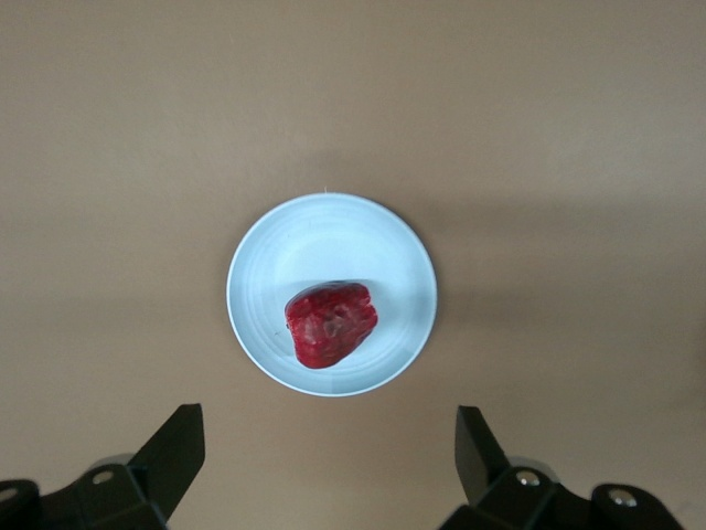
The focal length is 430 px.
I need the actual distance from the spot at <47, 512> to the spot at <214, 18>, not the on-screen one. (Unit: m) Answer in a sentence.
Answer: From the spot at <47, 512> to the spot at <214, 18> it is 0.408 m.
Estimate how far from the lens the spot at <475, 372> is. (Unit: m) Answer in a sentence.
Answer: From the viewpoint of this photo, the spot at <475, 372> is 0.448 m away.
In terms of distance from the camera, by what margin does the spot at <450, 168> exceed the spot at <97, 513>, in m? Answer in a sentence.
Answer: Along the viewing axis, the spot at <450, 168> lies beyond the spot at <97, 513> by 0.318 m.
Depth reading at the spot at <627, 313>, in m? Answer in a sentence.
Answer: The picture puts the spot at <627, 313> at a depth of 0.430 m.
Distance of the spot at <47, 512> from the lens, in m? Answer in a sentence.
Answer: Looking through the camera, the spot at <47, 512> is about 0.099 m away.
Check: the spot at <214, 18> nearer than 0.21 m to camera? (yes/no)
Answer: no
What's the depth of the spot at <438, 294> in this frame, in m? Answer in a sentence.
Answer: The range from the camera to the spot at <438, 294> is 0.432 m.
